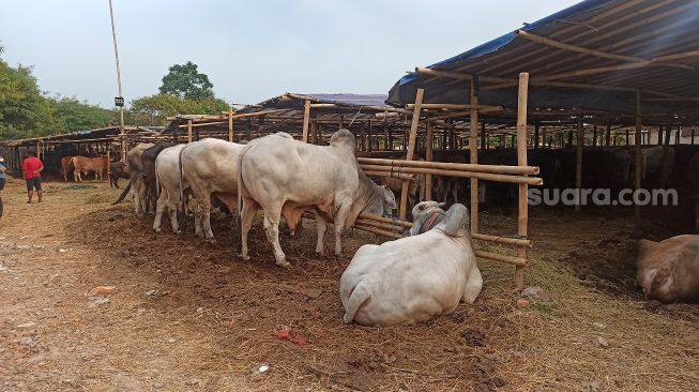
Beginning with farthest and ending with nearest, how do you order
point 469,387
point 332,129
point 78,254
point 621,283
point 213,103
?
point 213,103
point 332,129
point 78,254
point 621,283
point 469,387

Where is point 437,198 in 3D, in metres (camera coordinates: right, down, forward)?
(2.04, 0.06, 11.01)

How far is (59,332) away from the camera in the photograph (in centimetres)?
411

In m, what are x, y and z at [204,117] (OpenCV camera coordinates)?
(-3.45, -1.88, 11.34)

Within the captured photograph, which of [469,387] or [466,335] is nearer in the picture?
[469,387]

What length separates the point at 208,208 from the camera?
7.70 metres

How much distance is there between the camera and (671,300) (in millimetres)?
4527

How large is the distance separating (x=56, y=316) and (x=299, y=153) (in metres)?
3.19

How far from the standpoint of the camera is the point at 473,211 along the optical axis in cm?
571

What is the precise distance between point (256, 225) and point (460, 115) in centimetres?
401

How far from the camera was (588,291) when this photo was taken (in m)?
4.86

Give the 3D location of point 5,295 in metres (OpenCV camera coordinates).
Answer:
(-3.69, 1.06, 5.10)

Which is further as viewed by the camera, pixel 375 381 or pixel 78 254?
pixel 78 254

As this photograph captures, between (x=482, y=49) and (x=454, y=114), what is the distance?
2.16m

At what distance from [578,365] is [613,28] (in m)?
3.09

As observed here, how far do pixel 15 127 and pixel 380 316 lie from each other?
24.9m

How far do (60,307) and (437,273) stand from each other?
3717 mm

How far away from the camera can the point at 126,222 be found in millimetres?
9016

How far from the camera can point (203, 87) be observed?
172 ft

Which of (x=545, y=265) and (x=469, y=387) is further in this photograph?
(x=545, y=265)

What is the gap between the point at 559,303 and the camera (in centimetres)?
443

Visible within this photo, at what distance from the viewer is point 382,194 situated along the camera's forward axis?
23.3 ft

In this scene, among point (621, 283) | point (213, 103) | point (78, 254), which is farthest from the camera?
point (213, 103)
